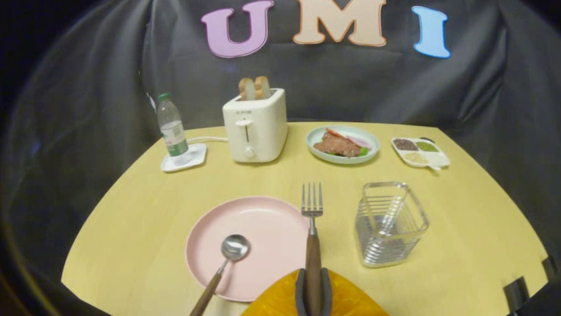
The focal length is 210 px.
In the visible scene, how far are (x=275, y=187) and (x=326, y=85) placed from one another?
1.763 ft

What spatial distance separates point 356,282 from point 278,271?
0.114 metres

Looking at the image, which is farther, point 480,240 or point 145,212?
point 145,212

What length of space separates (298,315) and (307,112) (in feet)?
2.732

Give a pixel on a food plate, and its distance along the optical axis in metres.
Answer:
[343, 144], 0.519 metres

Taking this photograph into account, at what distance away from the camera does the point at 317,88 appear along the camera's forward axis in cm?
77.9

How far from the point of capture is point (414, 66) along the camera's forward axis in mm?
640

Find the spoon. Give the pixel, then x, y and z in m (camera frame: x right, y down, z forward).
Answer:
(220,273), at (-0.091, 0.174, 0.242)

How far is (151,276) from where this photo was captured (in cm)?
25.7

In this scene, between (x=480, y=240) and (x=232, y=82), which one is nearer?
(x=480, y=240)

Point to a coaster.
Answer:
[183,158]

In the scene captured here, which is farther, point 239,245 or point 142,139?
point 142,139

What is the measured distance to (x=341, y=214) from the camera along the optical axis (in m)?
0.360

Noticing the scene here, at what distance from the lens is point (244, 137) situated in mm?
494

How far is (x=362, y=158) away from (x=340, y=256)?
29.2 cm

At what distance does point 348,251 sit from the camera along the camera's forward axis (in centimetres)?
28.5

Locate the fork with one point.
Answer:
[312, 238]

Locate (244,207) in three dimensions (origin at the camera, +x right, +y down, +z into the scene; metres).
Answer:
(-0.069, 0.103, 0.379)

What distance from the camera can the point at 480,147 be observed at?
0.682m

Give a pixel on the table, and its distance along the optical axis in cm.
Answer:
[145,205], 43.2 cm

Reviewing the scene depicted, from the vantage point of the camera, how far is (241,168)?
1.741 ft

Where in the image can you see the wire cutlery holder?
(390, 225)

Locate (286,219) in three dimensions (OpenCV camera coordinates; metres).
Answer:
(0.009, 0.120, 0.349)
